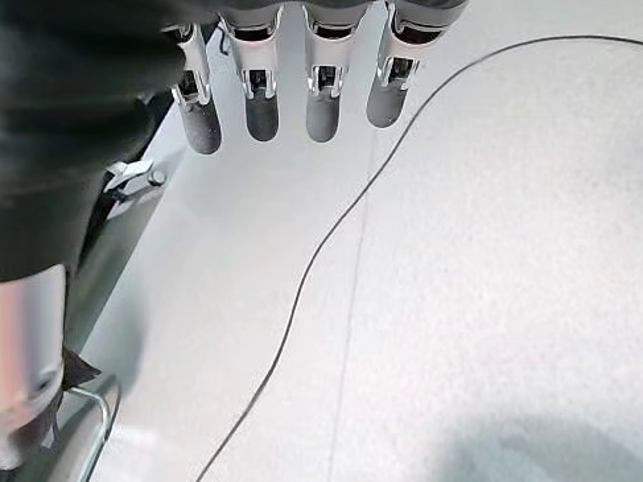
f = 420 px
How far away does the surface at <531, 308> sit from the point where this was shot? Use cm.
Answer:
50.2 cm
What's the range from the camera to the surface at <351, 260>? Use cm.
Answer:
69.2 cm
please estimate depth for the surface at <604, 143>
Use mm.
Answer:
568 mm
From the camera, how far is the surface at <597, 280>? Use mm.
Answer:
482 mm
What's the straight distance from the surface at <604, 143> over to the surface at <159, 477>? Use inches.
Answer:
32.7 in
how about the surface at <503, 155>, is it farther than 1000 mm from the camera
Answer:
no
